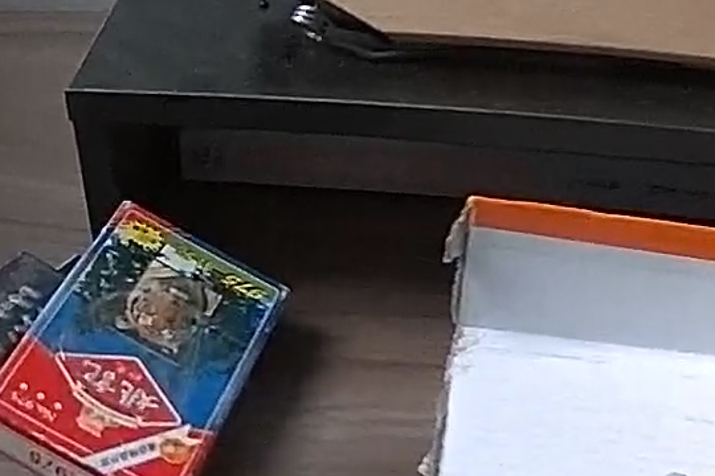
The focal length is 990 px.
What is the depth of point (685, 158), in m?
0.274
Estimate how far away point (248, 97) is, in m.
0.279
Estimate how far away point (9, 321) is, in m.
0.288
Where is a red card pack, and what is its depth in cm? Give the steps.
Position in the image: (114, 393)
Endpoints: (39, 314), (226, 418)
Size in pixels = √((226 - 39)² + (418 - 314)²) = 214 px
Real size ≈ 5.9 cm
Depth = focal length × real size / size in pixels = 990 × 5.9 / 214 = 27.3 cm
